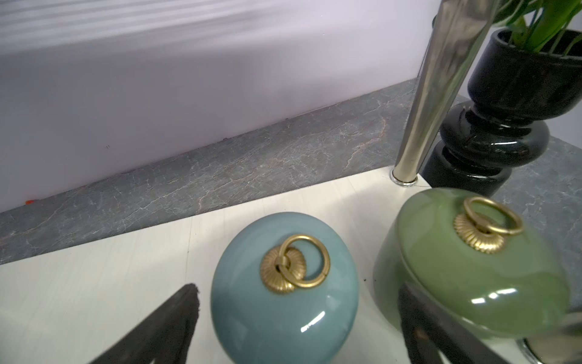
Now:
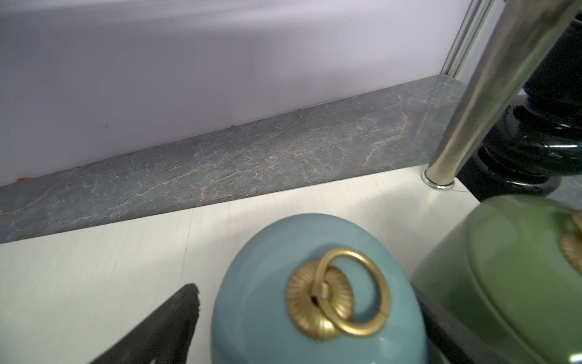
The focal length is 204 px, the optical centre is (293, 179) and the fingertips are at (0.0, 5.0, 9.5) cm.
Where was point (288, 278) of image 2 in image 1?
[262, 257]
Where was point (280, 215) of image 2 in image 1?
[263, 215]
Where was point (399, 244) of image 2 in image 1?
[368, 235]
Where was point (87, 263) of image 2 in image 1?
[103, 269]
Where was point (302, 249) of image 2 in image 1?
[272, 237]
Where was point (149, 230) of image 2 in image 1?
[154, 238]
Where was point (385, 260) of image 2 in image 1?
[333, 241]
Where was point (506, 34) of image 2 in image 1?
[434, 61]
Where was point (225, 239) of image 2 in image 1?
[221, 240]
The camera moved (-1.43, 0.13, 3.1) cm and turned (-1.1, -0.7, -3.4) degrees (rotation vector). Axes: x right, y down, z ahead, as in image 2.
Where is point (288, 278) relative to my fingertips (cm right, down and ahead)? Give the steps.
In image 1: (262, 257)
Lens distortion: small
Without the rotation = (262, 257) rotated by (1.1, 0.7, 3.4) degrees = (260, 251)
Disparity in x = 260 - 288 = -28 px
Pixels from centre = 260 - 293 = -33 px
Depth = (focal length · move right - pixels from centre · move ahead) / disparity = (204 · (-1.43) - (-33) · 3.1) / (-28) = (-291.72 - (-102.3)) / (-28) = -189.42 / (-28) = 6.8 cm
Right of the camera ≈ -0.2 cm
Down from the camera ≈ 3.1 cm
From the fingertips = (right, down, depth) - fingertips = (-0.2, 3.1, 6.8) - (0.0, 5.0, 9.5) = (-0.2, -1.9, -2.7) cm
If I closed now, would that point be between the fingertips? no
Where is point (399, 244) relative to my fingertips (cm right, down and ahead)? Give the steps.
In image 1: (368, 235)
Lens distortion: small
Without the rotation = (368, 235) rotated by (1.1, 0.7, 3.4) degrees = (367, 235)
Disparity in x = 367 - 399 = -32 px
Pixels from centre = 367 - 293 = 74 px
Depth = (focal length · move right - pixels from centre · move ahead) / disparity = (204 · (-1.43) - 74 · 3.1) / (-32) = (-291.72 - 229.4) / (-32) = -521.12 / (-32) = 16.3 cm
Right of the camera ≈ 8.4 cm
Down from the camera ≈ 4.8 cm
From the fingertips = (right, down, depth) - fingertips = (8.4, 4.8, 16.3) - (0.0, 5.0, 9.5) = (8.4, -0.2, 6.8) cm
If I closed now, would that point be between the fingertips? no
